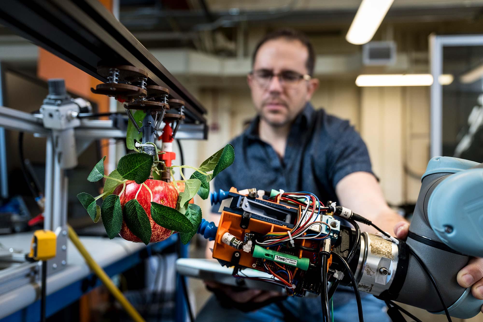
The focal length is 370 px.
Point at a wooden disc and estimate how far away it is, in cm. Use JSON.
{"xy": [119, 90], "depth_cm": 42.7}
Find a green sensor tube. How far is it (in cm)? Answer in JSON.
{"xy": [281, 257], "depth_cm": 49.5}
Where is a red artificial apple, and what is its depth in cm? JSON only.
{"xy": [144, 200], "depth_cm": 44.9}
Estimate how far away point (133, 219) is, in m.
0.436
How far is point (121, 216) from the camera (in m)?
0.438
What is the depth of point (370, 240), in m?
0.546
